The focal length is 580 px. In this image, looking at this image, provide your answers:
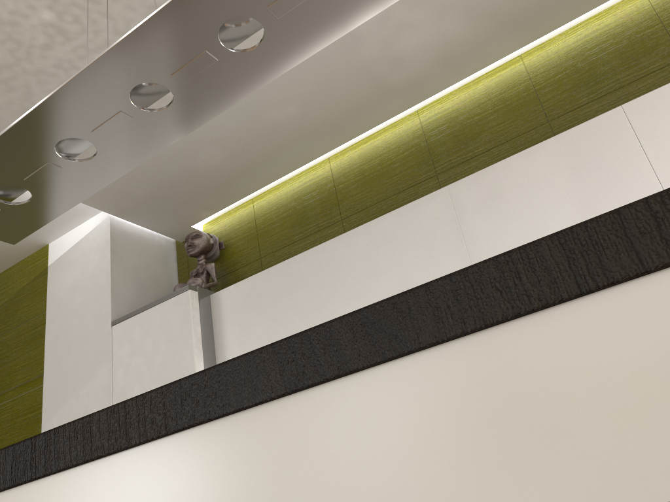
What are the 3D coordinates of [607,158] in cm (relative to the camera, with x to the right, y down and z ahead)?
(90, -31, 192)

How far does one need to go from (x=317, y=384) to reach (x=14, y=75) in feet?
7.01

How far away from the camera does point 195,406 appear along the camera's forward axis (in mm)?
595

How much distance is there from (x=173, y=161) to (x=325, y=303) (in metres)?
1.05

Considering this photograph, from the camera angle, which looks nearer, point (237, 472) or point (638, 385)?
point (638, 385)

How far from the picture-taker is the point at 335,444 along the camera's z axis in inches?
19.8

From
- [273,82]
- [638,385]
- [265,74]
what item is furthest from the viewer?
[273,82]

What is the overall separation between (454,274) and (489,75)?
2396 millimetres

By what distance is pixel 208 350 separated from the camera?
259 centimetres

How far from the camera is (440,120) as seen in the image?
2.73 metres

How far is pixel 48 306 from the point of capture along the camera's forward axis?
3212 millimetres

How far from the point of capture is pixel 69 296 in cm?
313

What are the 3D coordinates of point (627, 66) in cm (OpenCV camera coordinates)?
(117, -73, 231)

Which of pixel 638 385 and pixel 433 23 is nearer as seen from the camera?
pixel 638 385

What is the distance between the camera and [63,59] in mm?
2118

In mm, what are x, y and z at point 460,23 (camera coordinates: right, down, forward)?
(501, -905, 2310)

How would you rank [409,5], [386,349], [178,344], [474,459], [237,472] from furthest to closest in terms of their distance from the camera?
[178,344] > [409,5] > [237,472] > [386,349] > [474,459]

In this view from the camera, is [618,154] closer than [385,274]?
Yes

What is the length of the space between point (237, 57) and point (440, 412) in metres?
1.11

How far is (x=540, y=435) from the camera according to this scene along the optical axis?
1.37 feet

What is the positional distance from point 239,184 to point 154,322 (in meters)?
0.83

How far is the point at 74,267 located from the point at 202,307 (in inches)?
38.5

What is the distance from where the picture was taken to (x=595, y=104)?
2.34 meters
